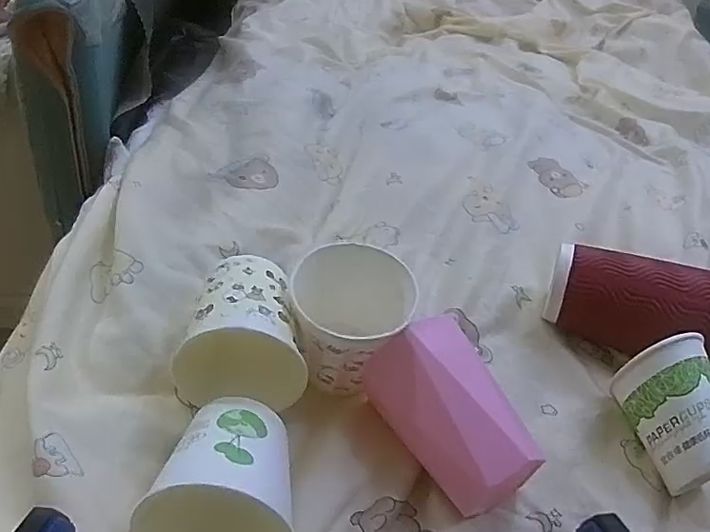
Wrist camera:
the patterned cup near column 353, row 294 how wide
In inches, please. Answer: 2.5 in
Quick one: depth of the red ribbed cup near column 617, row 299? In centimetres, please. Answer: 35.8 cm
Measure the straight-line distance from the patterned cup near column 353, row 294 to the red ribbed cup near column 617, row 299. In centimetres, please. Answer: 18.5 cm
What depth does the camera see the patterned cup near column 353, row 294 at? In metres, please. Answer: 0.318 m
